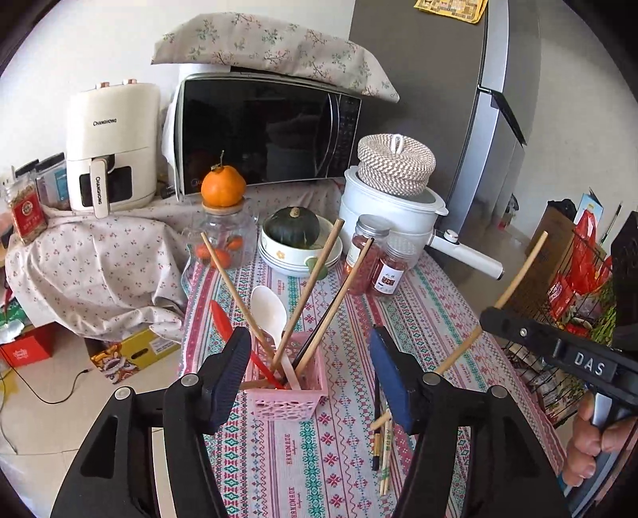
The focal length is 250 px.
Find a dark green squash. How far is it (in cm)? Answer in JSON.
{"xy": [293, 227], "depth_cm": 44.6}
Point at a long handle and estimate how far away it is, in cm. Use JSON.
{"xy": [342, 292], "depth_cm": 24.4}
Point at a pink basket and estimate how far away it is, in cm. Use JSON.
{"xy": [266, 403], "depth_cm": 22.3}
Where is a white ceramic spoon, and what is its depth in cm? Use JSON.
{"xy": [269, 312], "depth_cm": 24.8}
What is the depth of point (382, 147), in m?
0.440
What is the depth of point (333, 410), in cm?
28.2
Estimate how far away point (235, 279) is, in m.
0.450
